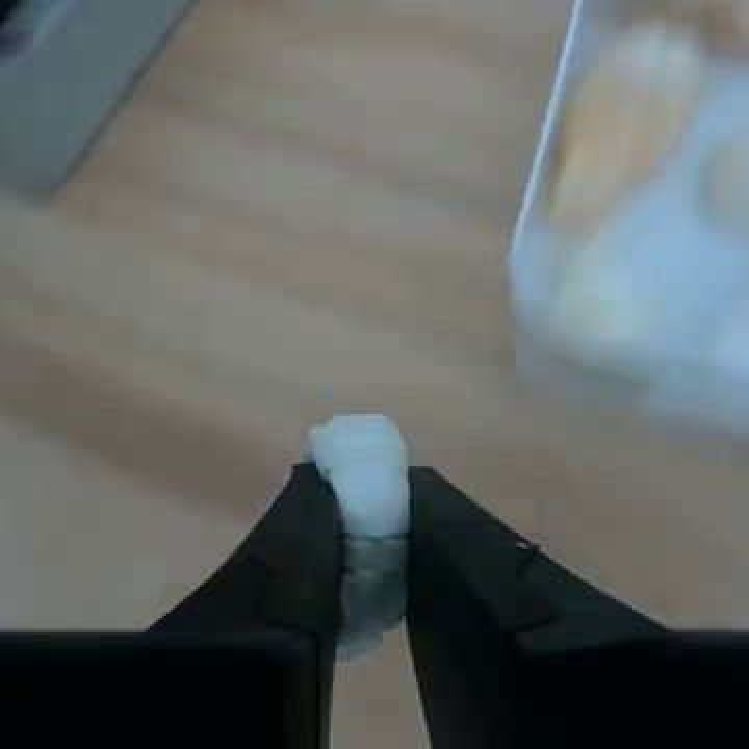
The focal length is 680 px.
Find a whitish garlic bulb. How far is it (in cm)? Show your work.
Pixel: (635, 96)
Opposite edges: (574, 91), (663, 160)
Apparent size = sqrt((663 - 574)^2 + (160 - 91)^2) = 113 px
Physical size ≈ 4.2 cm
Distance from the camera = focal length * physical size / apparent size = 680 * 4.2 / 113 = 25.3 cm
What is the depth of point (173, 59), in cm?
29.5
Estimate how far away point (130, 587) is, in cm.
23.7
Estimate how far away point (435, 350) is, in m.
0.240
